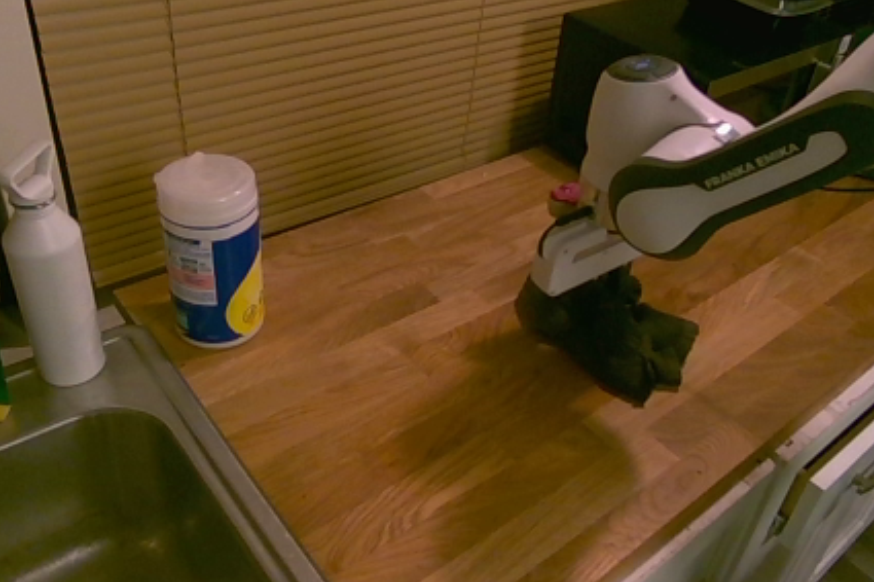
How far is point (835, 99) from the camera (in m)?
0.600
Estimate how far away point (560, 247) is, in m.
0.858
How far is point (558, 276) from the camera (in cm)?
88.0
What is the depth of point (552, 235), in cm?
85.9
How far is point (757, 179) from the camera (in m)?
0.647
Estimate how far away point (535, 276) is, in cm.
89.7
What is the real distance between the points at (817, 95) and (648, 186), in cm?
14.9
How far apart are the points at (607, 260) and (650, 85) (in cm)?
22.8
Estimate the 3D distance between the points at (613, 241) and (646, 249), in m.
0.178
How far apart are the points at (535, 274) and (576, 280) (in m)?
0.048
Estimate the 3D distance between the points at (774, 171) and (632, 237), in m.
0.138
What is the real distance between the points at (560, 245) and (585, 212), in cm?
4.6
